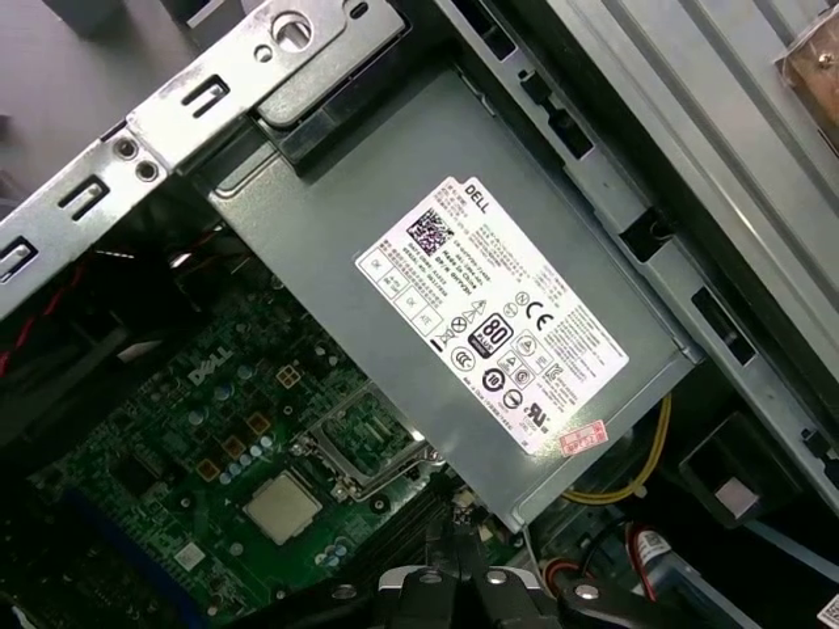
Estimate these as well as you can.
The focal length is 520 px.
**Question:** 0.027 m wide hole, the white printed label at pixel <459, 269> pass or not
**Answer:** no

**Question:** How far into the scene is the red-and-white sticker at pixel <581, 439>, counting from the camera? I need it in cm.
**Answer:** Somewhere near 15.8 cm.

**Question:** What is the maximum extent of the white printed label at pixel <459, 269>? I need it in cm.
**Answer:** Roughly 7.7 cm at its longest.

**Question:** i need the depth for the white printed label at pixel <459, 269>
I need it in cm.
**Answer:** About 15.0 cm from the camera.

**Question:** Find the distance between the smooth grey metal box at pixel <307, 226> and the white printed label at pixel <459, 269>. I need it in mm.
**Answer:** roughly 45 mm

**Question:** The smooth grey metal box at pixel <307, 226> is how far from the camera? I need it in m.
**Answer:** That's 0.144 m.

